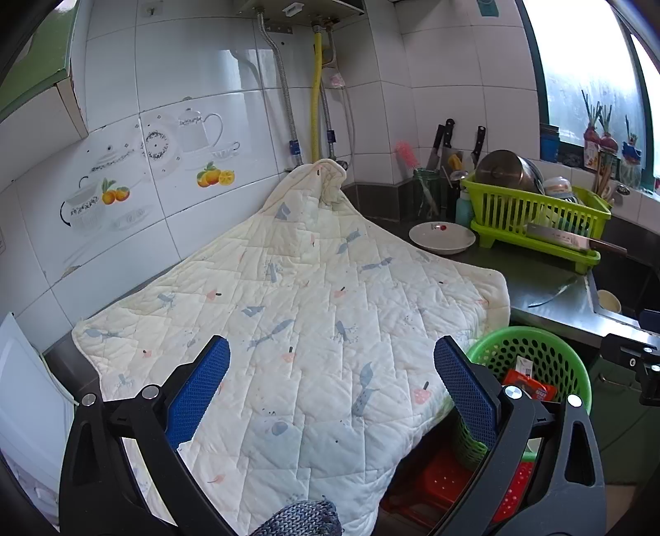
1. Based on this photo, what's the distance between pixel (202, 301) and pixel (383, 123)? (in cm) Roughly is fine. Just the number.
72
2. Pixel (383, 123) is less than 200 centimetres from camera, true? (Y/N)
Y
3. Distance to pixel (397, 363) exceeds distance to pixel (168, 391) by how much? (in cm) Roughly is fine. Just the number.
28
